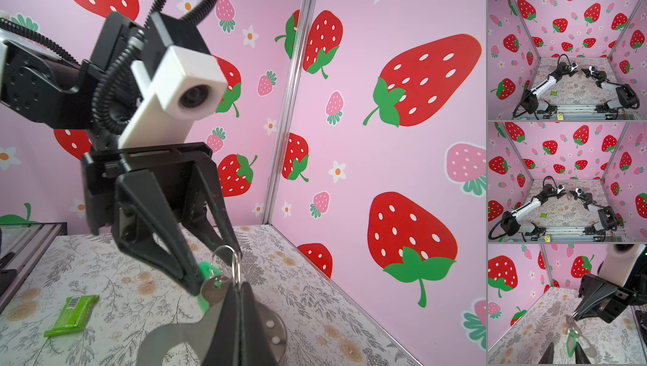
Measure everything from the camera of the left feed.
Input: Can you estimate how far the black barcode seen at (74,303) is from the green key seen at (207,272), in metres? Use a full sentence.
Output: The real-world distance between the green key seen at (207,272) and the black barcode seen at (74,303) is approximately 0.418 m.
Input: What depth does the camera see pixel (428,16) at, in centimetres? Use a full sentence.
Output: The distance between the lens and pixel (428,16) is 44.4 cm.
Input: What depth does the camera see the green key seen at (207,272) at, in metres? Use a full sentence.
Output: The estimated depth of the green key seen at (207,272) from the camera is 0.127 m.
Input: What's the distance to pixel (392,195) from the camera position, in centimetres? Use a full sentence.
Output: The distance between the lens and pixel (392,195) is 49.4 cm.
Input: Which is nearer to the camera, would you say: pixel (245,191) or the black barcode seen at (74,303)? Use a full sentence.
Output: From the camera's viewpoint, the closer of pixel (245,191) and the black barcode seen at (74,303) is the black barcode seen at (74,303).
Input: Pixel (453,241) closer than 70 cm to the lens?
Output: Yes
